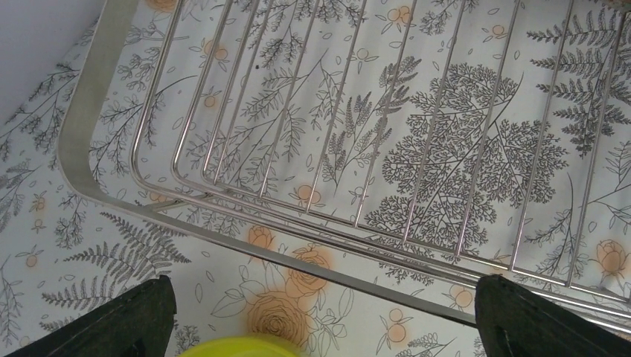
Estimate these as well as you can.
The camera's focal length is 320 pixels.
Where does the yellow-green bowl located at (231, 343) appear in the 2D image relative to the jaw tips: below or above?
Below

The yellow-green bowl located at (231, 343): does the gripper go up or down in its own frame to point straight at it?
Down

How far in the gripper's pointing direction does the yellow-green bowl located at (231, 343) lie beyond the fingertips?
Roughly 4.1 centimeters

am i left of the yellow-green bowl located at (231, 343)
No

